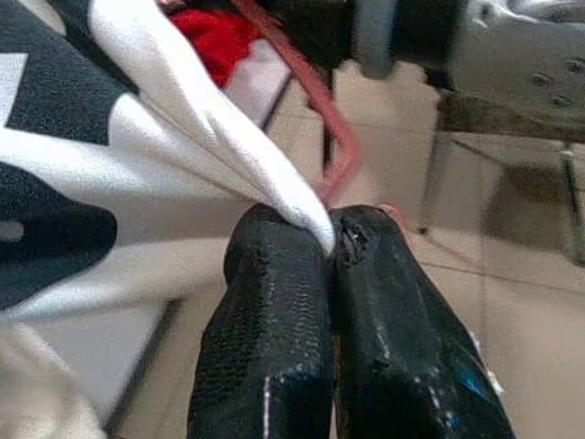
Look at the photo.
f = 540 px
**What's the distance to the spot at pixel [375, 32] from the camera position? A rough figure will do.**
about 19 cm

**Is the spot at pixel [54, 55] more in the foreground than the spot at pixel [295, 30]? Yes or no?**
yes

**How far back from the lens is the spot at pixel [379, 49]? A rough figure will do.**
about 19 cm

